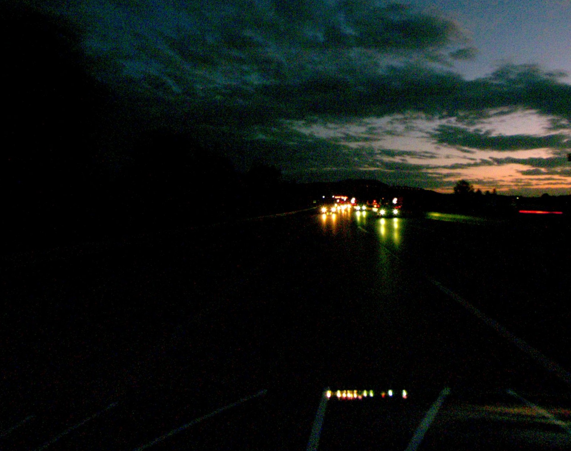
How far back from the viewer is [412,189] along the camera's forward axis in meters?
56.5

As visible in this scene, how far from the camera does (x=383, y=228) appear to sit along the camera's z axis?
22909 mm

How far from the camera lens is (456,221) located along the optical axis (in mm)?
25595

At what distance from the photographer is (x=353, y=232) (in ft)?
66.9

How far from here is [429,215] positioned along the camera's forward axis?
33404mm

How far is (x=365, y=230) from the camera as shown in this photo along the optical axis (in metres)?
21.5

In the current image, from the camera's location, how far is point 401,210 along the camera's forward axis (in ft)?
159

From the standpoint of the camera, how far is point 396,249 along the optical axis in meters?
12.4

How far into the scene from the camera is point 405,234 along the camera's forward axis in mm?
17761
